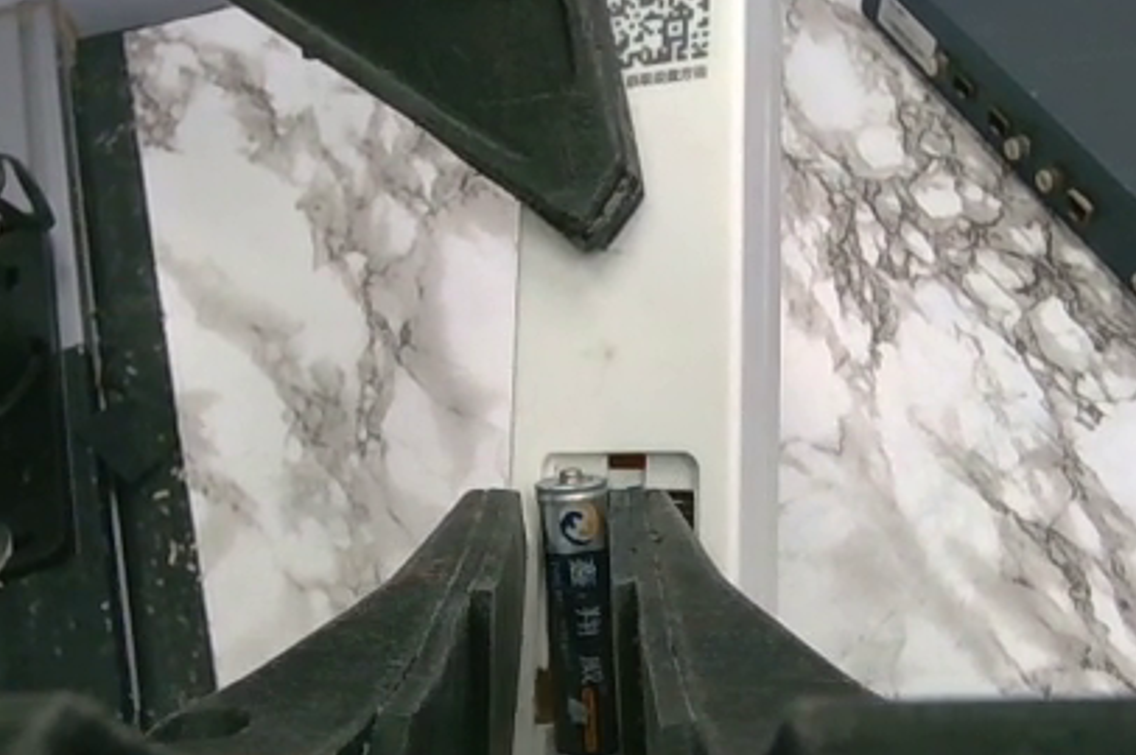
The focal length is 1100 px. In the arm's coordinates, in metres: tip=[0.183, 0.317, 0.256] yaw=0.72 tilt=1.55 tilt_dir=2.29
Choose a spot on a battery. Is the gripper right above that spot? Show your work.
Battery: pixel (577, 499)
Where the gripper would land: (567, 517)
Offset right in the picture ~ 0.001 m
Offset up in the picture ~ 0.002 m
Picture right, in the arm's axes = (cos(yaw), sin(yaw)) = (cos(0.72), sin(0.72)) = (0.752, 0.659)
Picture up, in the arm's axes = (-sin(yaw), cos(yaw)) = (-0.659, 0.752)
Move = offset right * picture right + offset up * picture up = 0.001 * (0.752, 0.659) + 0.002 * (-0.659, 0.752) = (-0.001, 0.002) m
New position = tip + move = (0.183, 0.317) + (-0.001, 0.002) = (0.182, 0.319) m
Distance to move = sqrt((-0.001)**2 + 0.002**2) = 0.002 m
Lined up (within 0.02 m)? 0.002 < 0.02, so yes
